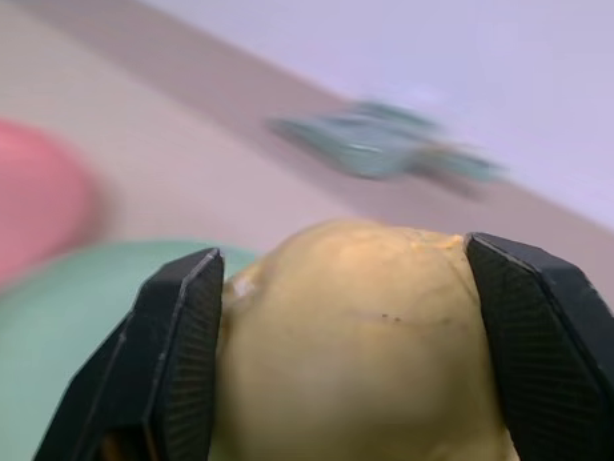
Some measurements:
[INFO] distance camera to the point at (0, 283) (centimeters): 26.1
[INFO] distance camera to the point at (28, 288) (centimeters): 26.0
[INFO] distance camera to the point at (232, 39) (centimeters): 67.2
[INFO] distance camera to the point at (314, 85) (centimeters): 61.6
[INFO] distance camera to the point at (509, 419) (centimeters): 8.1
[INFO] distance camera to the point at (438, 407) (centimeters): 8.0
